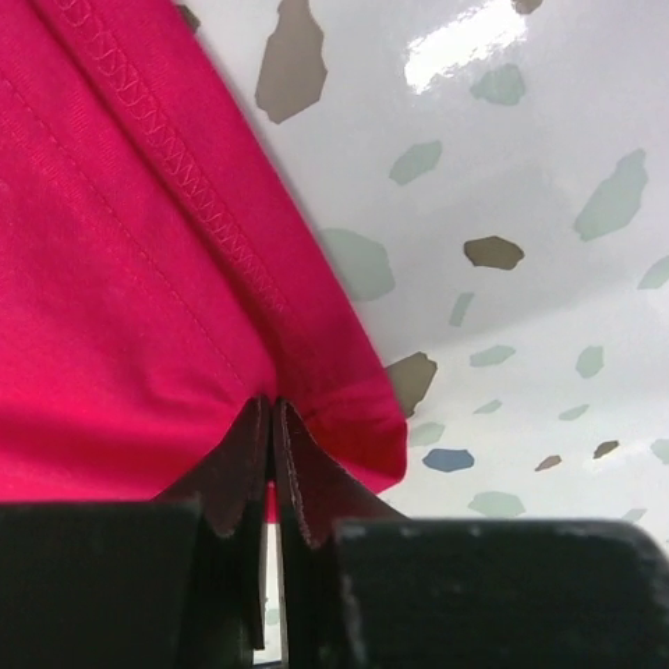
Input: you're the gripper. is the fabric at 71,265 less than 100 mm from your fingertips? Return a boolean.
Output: True
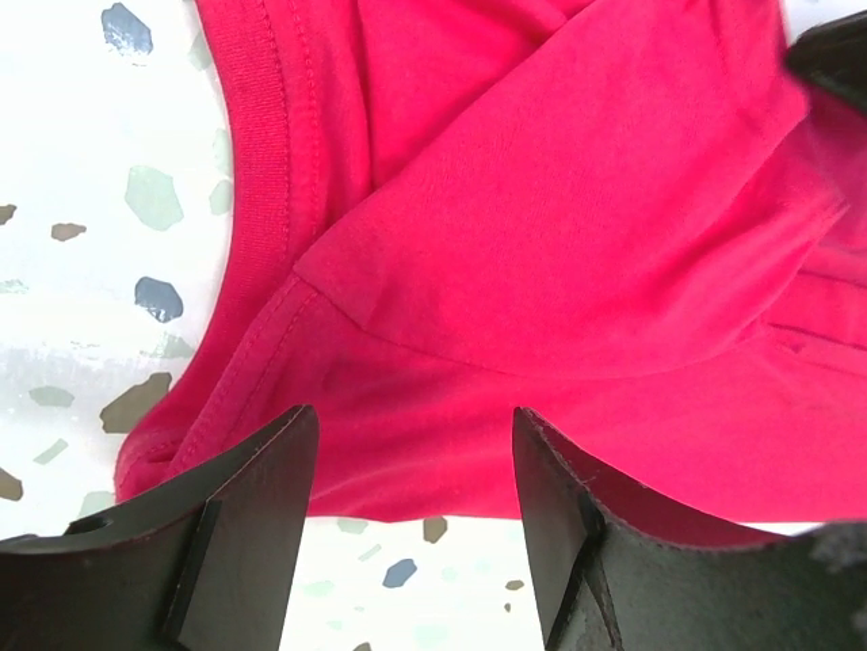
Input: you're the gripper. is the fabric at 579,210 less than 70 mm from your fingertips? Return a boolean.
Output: False
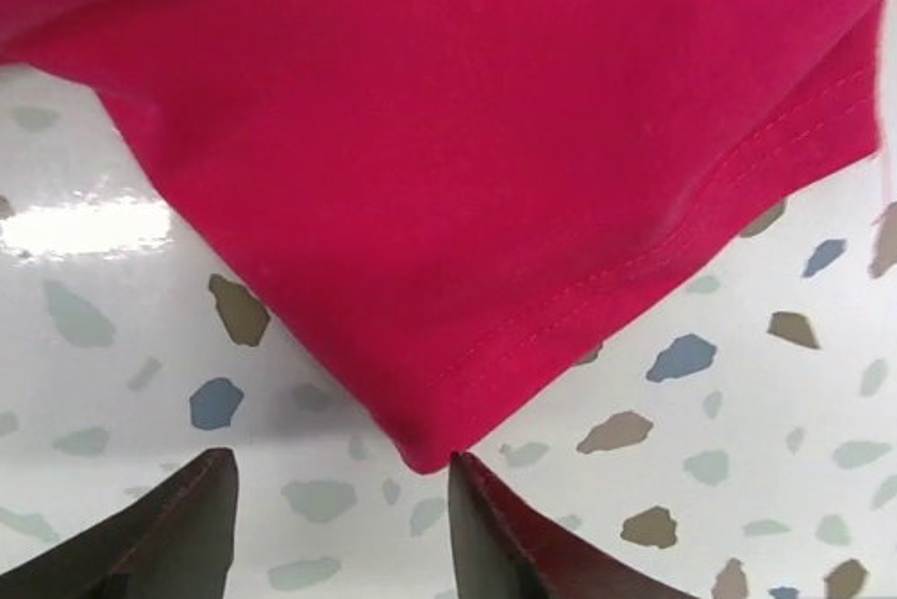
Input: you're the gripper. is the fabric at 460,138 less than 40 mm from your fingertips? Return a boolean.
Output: False
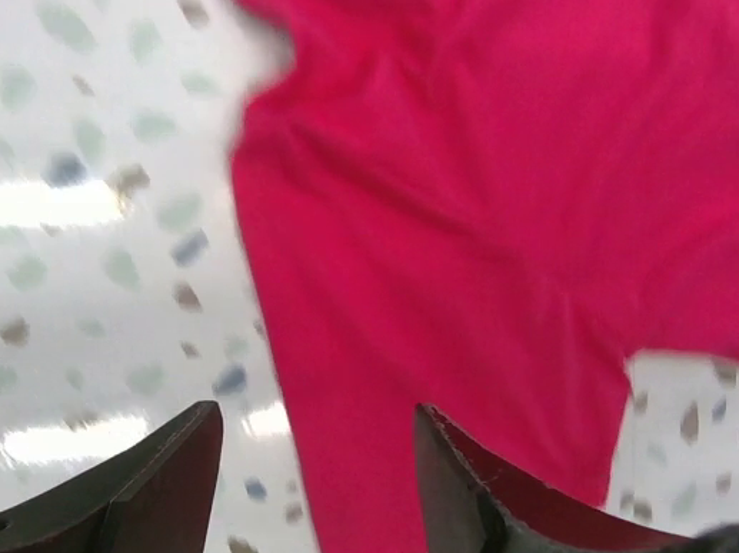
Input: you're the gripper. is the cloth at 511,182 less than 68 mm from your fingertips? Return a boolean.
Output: False
